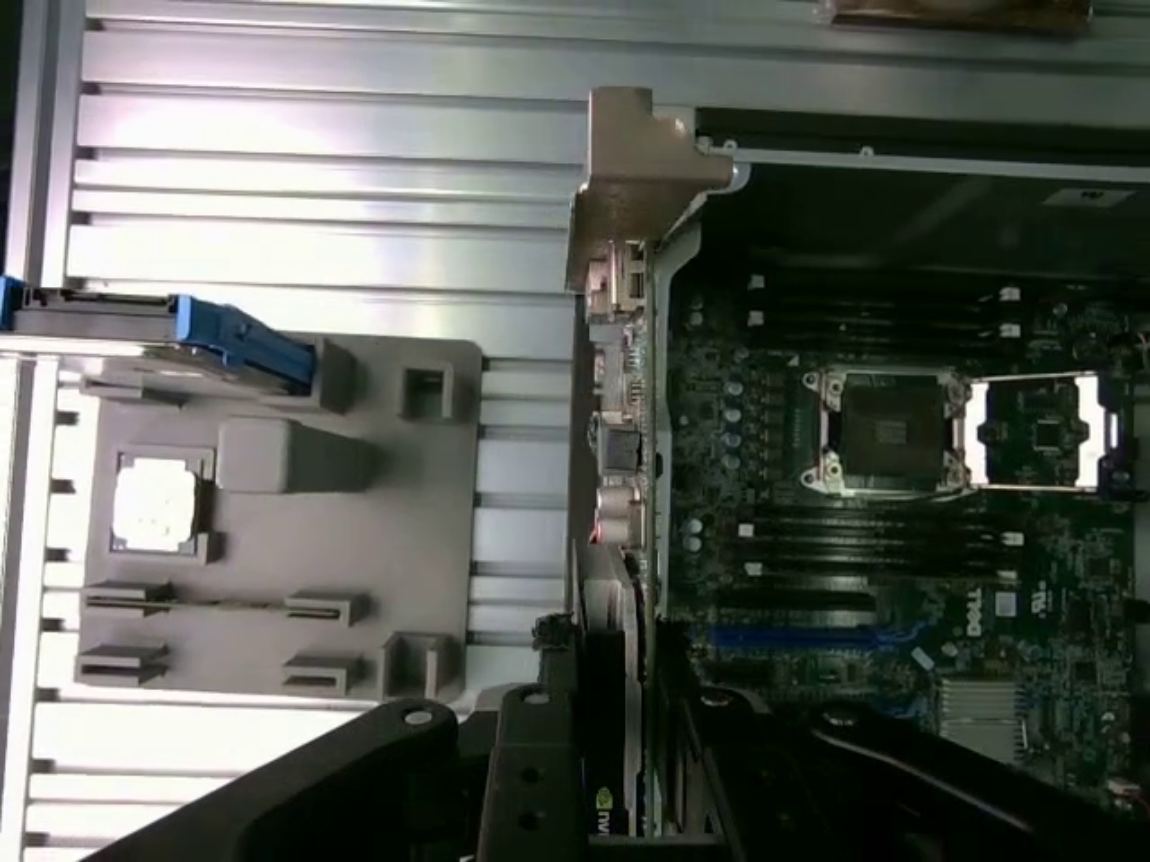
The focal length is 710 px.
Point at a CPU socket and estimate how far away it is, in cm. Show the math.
Position in the image: (888, 422)
Endpoints: (820, 432), (962, 432)
Size in the image = 962 - 820 = 142 px
Physical size: about 8.0 cm
Depth = focal length * physical size / size in the image = 710 * 8.0 / 142 = 40.0 cm
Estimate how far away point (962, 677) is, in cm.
39.2
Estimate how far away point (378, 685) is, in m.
0.40
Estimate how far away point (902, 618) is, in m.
0.40
